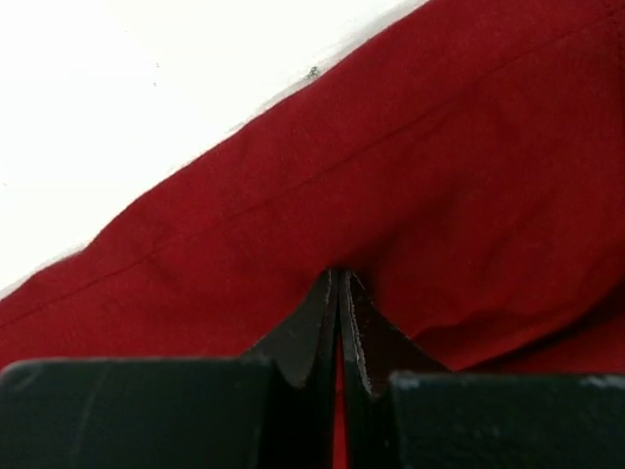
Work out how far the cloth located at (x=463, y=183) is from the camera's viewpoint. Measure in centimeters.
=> 13 cm
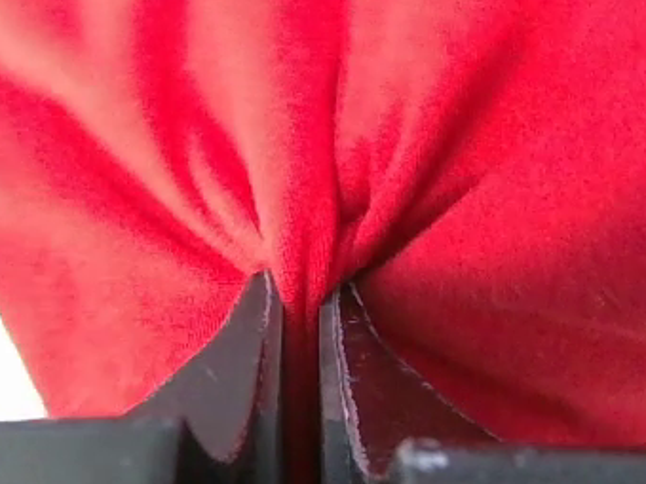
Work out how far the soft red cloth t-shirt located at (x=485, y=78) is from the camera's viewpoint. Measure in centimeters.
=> 14 cm
